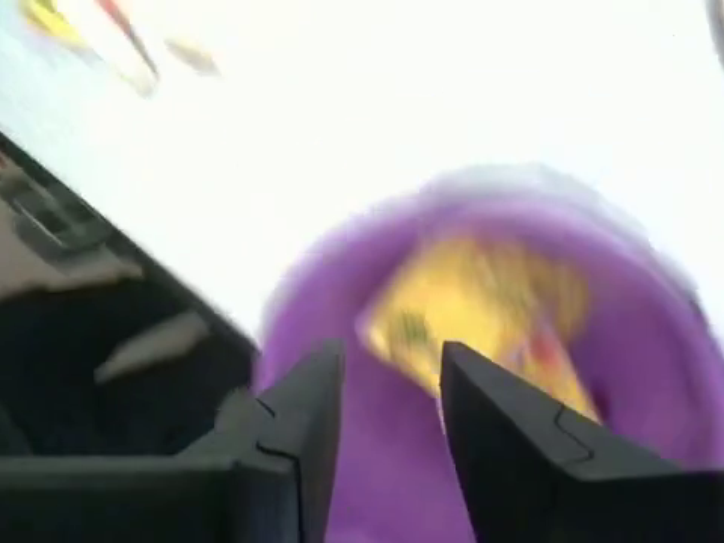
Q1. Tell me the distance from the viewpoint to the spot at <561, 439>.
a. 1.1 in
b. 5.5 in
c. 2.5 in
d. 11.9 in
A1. c

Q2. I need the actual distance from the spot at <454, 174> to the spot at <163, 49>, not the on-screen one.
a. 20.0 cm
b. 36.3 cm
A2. a

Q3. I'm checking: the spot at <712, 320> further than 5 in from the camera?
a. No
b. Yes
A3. b

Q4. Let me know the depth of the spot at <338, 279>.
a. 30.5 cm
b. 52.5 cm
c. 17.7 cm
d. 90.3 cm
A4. c

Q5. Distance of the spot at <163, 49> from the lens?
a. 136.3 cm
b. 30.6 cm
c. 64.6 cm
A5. b

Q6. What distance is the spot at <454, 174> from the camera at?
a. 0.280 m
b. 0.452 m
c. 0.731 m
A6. a

